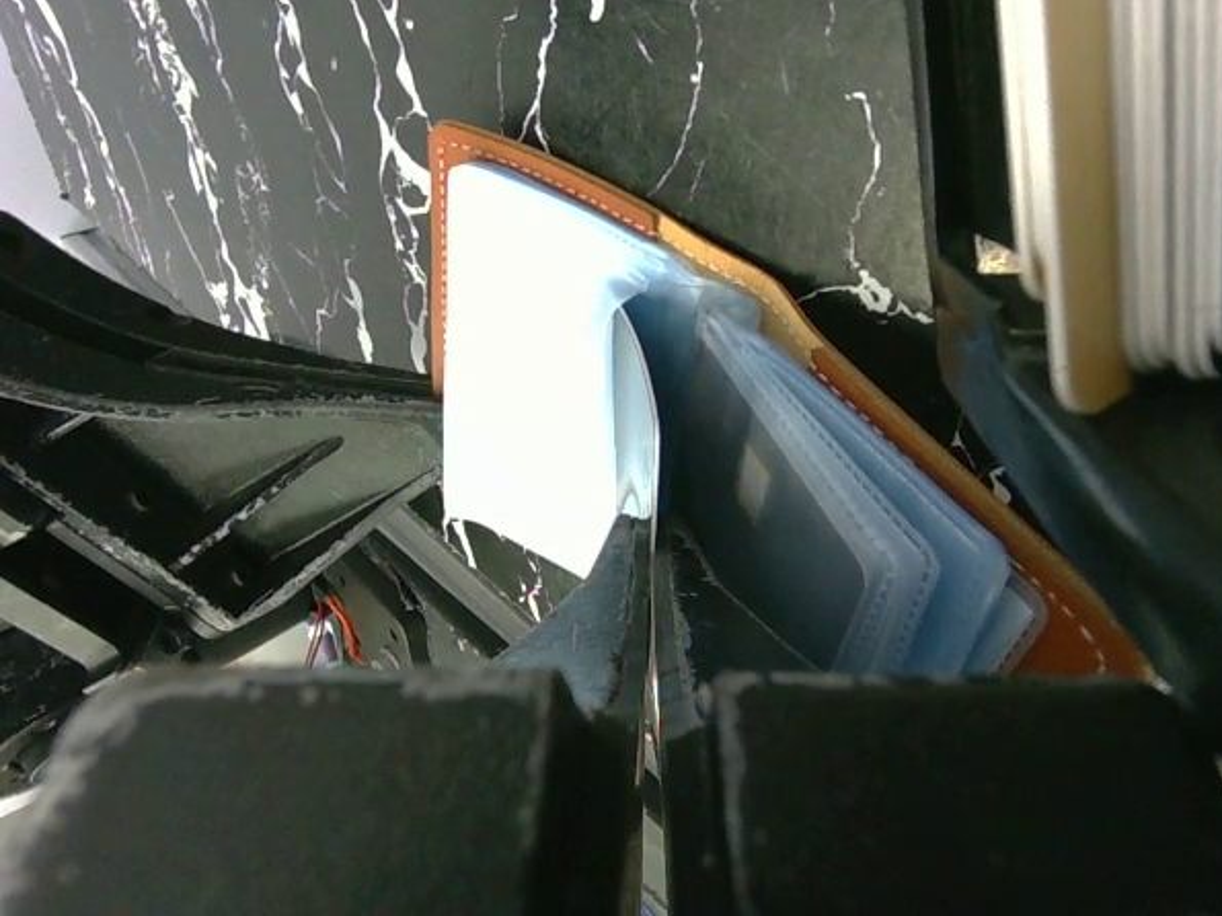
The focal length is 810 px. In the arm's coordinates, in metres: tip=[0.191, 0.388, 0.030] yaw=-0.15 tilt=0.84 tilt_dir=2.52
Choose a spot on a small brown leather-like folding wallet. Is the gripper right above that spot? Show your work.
Small brown leather-like folding wallet: pixel (970, 561)
Going straight down, the gripper lands at: (725, 493)
Gap right in the image ≈ 0.057 m
Gap up in the image ≈ 0.029 m (measured parallel to the ground, though from here the point appears below the landing spot)
Image right, in the arm's axes = (cos(yaw), sin(yaw)) = (cos(-0.15), sin(-0.15)) = (0.989, -0.149)
Image up, in the arm's axes = (-sin(yaw), cos(yaw)) = (0.149, 0.989)
Move = gap right × image right + gap up × image up = 0.057 × (0.989, -0.149) + 0.029 × (0.149, 0.989) = (0.061, 0.020) m
New position = tip + move = (0.191, 0.388) + (0.061, 0.020) = (0.252, 0.408) m
Distance to move = √(0.061² + 0.020²) = 0.064 m
Lined up (within 0.02 m)? 0.064 ≥ 0.02, so no
